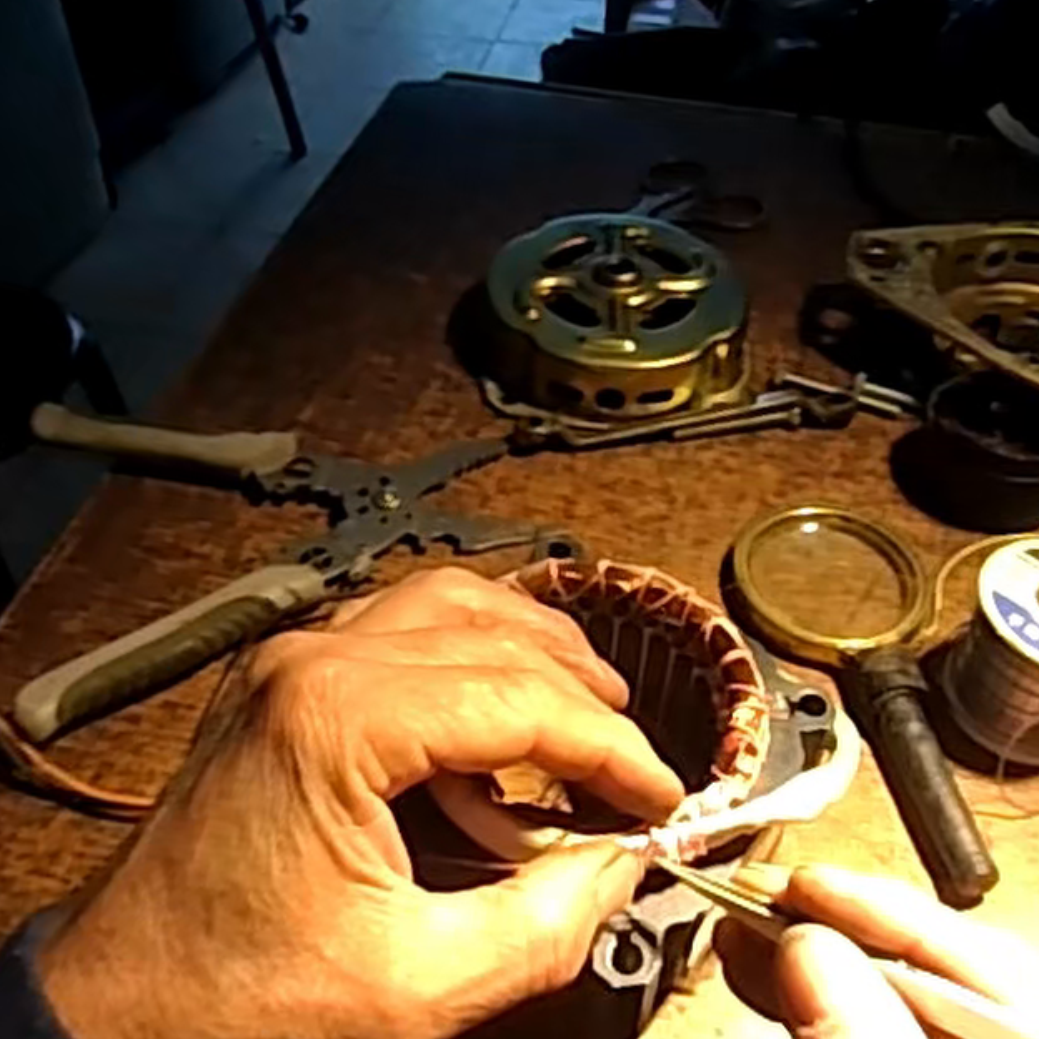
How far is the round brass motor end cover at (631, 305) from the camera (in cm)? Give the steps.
Edge pixels: (488, 313), (748, 313)
Actual span across the view ≈ 11.2 cm
Span in the image = 748 − 488 = 260 px
Focal length ≈ 1190 px
Depth = focal length × actual span / span in the image = 1190 × 11.2 / 260 = 51.3 cm
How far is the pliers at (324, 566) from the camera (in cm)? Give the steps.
Edge pixels: (34, 415), (508, 450)
Actual span across the view ≈ 17.3 cm
Span in the image = √((508 − 34)² + (450 − 415)²) = 475 px
Depth = focal length × actual span / span in the image = 1190 × 17.3 / 475 = 43.3 cm
